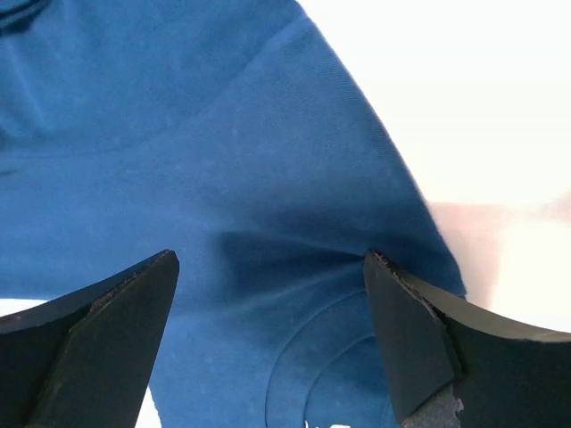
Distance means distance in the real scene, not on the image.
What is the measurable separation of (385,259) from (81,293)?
101 millimetres

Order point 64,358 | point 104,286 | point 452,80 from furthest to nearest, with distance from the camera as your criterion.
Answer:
point 452,80 > point 104,286 > point 64,358

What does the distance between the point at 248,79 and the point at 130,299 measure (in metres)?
0.10

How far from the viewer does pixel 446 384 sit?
0.247 ft

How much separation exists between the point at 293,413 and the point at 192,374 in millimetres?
65

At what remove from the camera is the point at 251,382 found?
19.5cm

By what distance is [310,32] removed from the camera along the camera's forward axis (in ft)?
0.44

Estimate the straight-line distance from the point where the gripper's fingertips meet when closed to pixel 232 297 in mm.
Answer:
44

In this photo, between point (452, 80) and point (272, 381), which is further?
point (272, 381)

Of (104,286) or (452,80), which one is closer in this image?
(104,286)

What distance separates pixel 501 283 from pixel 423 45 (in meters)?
0.10

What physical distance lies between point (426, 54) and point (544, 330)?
9.8 centimetres

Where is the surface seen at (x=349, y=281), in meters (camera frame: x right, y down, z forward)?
(0.028, 0.028, 0.155)

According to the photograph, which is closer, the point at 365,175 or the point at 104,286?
the point at 104,286

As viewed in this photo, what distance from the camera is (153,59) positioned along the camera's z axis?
0.16 m

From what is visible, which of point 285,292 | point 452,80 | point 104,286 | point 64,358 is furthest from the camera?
point 285,292

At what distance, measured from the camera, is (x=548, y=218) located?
0.410 ft

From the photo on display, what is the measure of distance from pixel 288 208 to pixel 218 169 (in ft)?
0.13

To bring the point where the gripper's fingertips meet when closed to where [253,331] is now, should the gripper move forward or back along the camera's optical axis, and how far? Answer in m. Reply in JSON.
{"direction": "forward", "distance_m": 0.034}

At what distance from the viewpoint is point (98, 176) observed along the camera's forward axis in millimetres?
194

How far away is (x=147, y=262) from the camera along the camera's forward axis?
12.4 cm

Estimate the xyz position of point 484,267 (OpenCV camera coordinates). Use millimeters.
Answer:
(78, 19, 136)

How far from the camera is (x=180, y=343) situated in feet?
0.67

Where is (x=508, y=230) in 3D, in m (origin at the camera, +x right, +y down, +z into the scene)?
(0.084, 0.004, 0.130)

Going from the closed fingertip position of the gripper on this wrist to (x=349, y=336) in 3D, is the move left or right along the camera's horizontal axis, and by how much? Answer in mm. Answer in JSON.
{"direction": "right", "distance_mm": 36}

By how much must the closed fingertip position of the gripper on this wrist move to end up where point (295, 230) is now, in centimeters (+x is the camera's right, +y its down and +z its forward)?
(1.1, -1.2, 0.7)

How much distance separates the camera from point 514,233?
0.13 m
